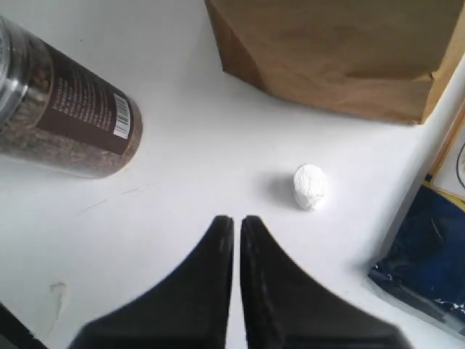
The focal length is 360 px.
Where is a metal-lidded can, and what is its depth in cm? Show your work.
Pixel: (65, 116)
Edge pixels: (20, 158), (80, 65)
Span in the image = √((80 - 20)² + (158 - 65)²) = 111 px
True span ≈ 6.6 cm
Distance = focal length · true span / span in the image = 360 · 6.6 / 111 = 21.4 cm
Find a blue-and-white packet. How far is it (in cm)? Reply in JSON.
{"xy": [421, 269], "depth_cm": 19.0}
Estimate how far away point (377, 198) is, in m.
0.220
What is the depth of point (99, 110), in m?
0.230
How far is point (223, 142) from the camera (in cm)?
25.9
